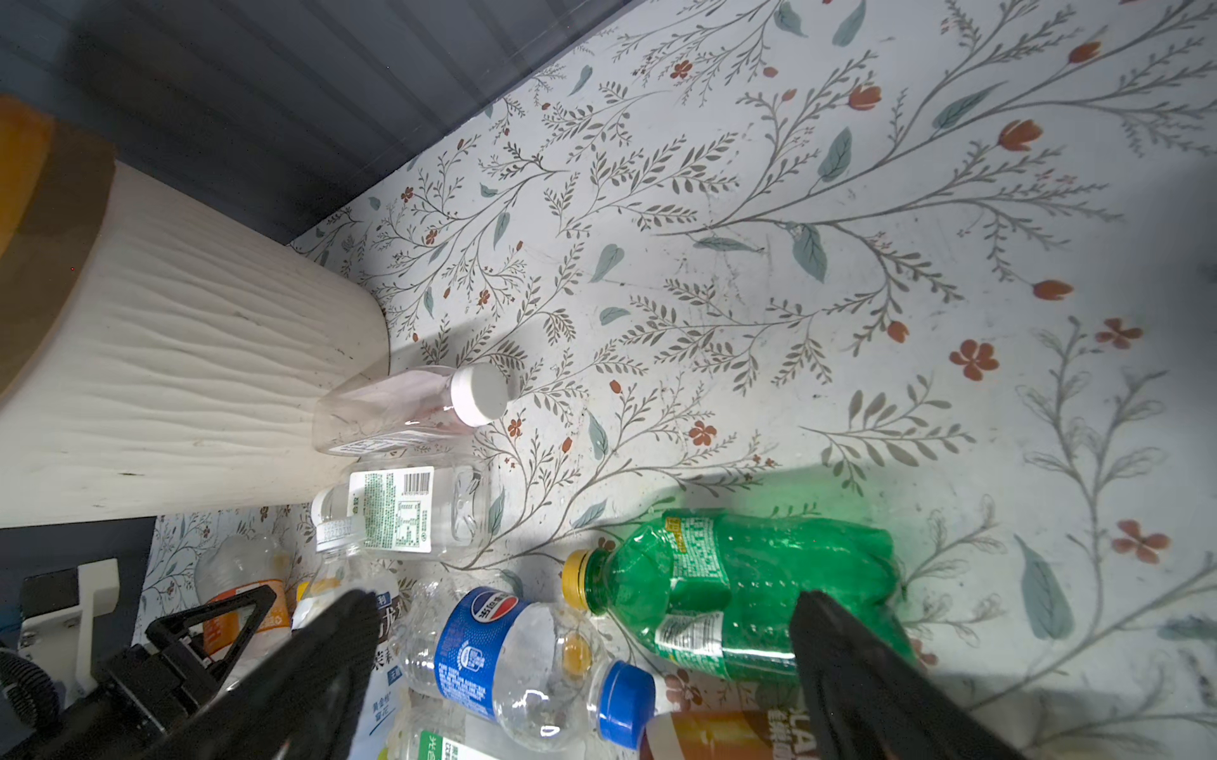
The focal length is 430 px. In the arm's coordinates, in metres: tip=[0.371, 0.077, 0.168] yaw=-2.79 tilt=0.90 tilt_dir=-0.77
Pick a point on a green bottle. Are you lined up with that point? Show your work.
Green bottle: at (757, 579)
Going straight down, the gripper lands at: (719, 570)
Offset right in the image ~ 0.017 m
Offset up in the image ~ -0.002 m
Image right, in the arm's axes = (cos(yaw), sin(yaw)) = (cos(-2.79), sin(-2.79)) = (-0.939, -0.344)
Image up, in the arm's axes = (-sin(yaw), cos(yaw)) = (0.344, -0.939)
Move = offset right * image right + offset up * image up = 0.017 * (-0.939, -0.344) + (-0.002) * (0.344, -0.939) = (-0.017, -0.004) m
Goal = tip + move = (0.371, 0.077) + (-0.017, -0.004) = (0.354, 0.073) m
Distance to move = sqrt((-0.017)**2 + (-0.004)**2) = 0.017 m
Lined up (within 0.02 m)? 0.017 < 0.02, so yes
